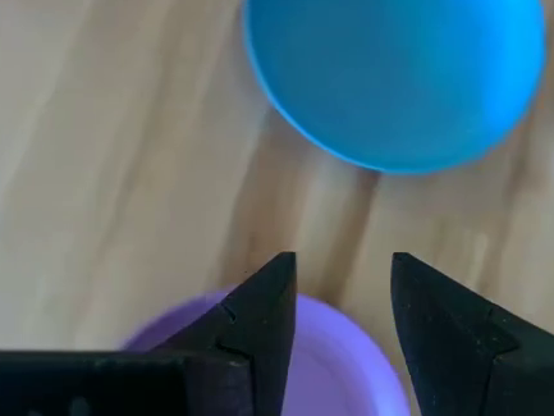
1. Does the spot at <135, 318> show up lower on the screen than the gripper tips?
Yes
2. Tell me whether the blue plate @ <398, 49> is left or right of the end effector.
Right
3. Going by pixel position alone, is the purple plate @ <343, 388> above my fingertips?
No
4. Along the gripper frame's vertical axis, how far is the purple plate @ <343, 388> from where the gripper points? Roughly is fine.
15 cm down
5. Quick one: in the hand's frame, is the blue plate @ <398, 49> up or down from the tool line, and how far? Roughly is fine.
6 cm up
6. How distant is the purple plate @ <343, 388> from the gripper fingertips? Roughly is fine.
19 cm
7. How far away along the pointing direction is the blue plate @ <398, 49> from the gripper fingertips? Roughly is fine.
21 cm
